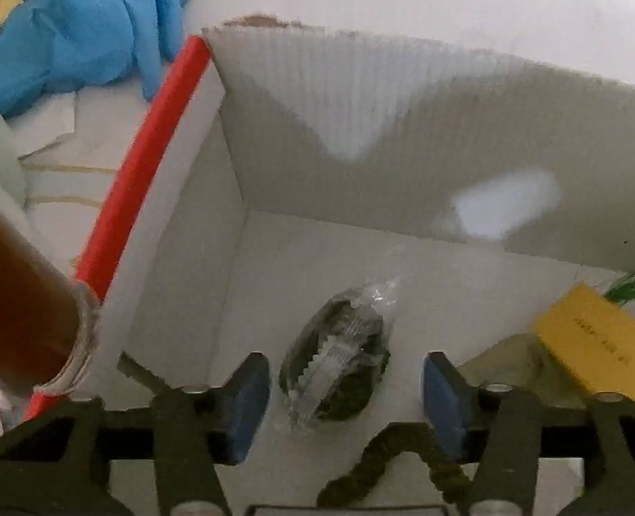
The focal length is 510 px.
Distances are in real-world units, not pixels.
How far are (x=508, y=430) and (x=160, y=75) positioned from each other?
28.5 centimetres

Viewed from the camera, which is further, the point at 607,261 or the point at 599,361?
the point at 607,261

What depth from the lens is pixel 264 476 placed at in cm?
19.4

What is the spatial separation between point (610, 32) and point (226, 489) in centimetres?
38.8

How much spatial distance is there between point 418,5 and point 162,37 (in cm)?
17.8

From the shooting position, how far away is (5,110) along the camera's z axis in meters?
0.276

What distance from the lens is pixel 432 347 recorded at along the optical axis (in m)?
0.215

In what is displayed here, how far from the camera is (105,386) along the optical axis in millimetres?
126

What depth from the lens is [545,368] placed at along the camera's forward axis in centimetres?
18.6

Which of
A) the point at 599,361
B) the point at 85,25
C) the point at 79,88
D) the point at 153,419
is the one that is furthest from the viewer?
the point at 79,88

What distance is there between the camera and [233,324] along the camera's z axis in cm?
22.3

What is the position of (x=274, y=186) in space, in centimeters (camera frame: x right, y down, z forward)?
(-1.9, -3.2, 22.4)

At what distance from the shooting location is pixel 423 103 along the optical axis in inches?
6.52

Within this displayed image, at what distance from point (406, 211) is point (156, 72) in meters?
0.178

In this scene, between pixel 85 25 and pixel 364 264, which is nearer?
pixel 364 264

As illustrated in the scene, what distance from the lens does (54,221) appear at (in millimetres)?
255

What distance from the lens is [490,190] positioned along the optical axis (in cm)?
19.8

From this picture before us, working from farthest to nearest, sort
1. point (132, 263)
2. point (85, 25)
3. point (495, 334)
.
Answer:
1. point (85, 25)
2. point (495, 334)
3. point (132, 263)

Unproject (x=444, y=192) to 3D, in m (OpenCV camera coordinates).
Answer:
(0.052, -0.027, 0.205)

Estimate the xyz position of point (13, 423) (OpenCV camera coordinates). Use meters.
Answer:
(-0.146, 0.079, 0.203)

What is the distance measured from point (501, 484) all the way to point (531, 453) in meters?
0.011

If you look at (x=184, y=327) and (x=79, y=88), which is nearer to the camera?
(x=184, y=327)

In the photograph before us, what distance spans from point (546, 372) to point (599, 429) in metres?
0.119
